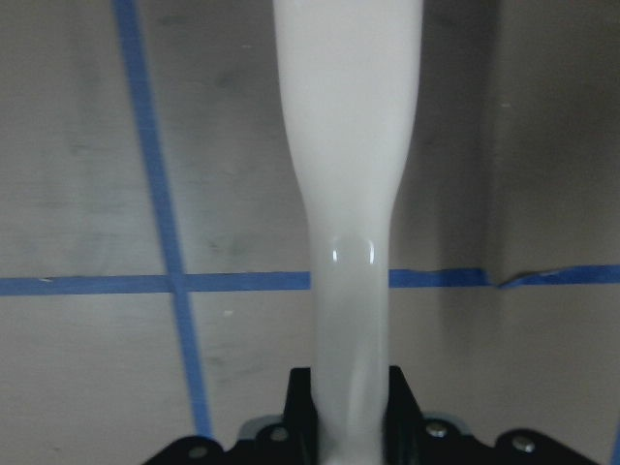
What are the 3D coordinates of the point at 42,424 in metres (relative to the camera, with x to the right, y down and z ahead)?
(-0.162, 0.116, 0.264)

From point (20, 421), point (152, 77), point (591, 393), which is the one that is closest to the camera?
point (152, 77)

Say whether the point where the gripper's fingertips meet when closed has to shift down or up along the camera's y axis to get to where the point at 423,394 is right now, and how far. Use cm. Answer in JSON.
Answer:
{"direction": "down", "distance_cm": 3.0}

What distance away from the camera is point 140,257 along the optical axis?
8.76 inches

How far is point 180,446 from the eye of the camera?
10.4 cm

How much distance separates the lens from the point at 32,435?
267mm

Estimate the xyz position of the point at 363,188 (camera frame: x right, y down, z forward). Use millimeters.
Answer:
(13, -11, 119)

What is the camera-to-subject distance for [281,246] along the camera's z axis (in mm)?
217

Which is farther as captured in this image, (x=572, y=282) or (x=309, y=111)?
(x=572, y=282)

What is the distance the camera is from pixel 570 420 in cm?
24.7

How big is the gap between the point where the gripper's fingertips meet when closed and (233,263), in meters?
0.091

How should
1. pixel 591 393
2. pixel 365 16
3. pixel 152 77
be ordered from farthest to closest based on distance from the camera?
pixel 591 393 > pixel 152 77 > pixel 365 16

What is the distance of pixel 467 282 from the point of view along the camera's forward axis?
22.0 centimetres

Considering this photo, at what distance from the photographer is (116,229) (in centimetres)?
21.8

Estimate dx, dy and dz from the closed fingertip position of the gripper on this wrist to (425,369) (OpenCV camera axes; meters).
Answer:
(0.048, 0.015, 0.079)

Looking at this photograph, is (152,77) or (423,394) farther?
(423,394)

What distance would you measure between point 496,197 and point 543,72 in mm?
55

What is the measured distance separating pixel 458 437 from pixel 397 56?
0.316ft

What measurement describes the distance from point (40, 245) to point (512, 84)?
0.233 meters

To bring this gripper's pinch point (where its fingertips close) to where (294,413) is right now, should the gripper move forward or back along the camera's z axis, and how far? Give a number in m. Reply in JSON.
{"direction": "back", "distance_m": 0.035}

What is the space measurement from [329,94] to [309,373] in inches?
3.65

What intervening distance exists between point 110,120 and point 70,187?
0.130ft

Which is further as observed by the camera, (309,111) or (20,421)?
(20,421)

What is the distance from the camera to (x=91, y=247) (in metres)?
0.222

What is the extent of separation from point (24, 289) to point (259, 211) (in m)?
0.132

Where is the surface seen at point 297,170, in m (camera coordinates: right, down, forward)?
(-0.005, -0.017, 0.128)

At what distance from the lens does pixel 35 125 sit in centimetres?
20.2
